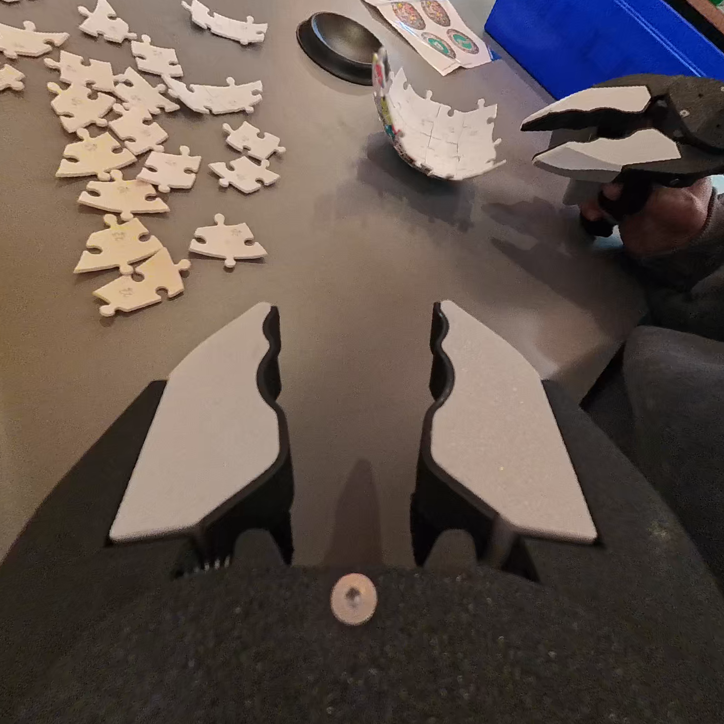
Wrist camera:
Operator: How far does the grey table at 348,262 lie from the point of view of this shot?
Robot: 239 mm
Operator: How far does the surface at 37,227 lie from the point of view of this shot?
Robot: 176 mm
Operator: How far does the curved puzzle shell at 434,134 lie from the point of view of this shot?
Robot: 291 mm
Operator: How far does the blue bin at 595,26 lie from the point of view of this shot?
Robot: 402 mm
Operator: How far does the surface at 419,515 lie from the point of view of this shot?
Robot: 193 mm
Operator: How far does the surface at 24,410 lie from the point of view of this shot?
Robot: 149 mm
